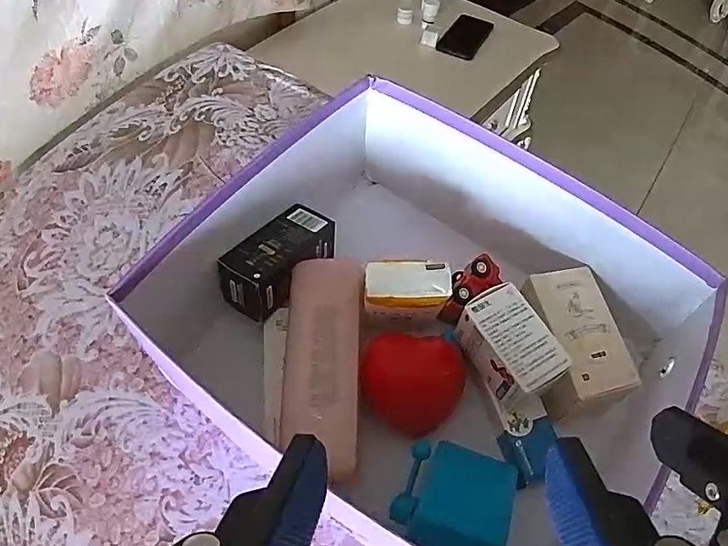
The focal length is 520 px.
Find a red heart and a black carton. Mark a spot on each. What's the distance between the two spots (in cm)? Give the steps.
Red heart: pixel (410, 375), depth ~ 31.9 cm
Black carton: pixel (256, 272), depth ~ 32.0 cm
Difference in the image plane ~ 11.9 cm
Depth difference = 32.0 - 31.9 = 0.1 cm
Total distance = sqrt(difference in the image plane**2 + depth difference**2) = sqrt(11.9**2 + 0.1**2) = 11.9 cm
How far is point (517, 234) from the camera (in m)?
0.39
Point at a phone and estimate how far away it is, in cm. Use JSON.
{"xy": [463, 38], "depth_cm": 96.1}
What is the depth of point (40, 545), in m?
0.27
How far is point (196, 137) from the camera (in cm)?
45.5
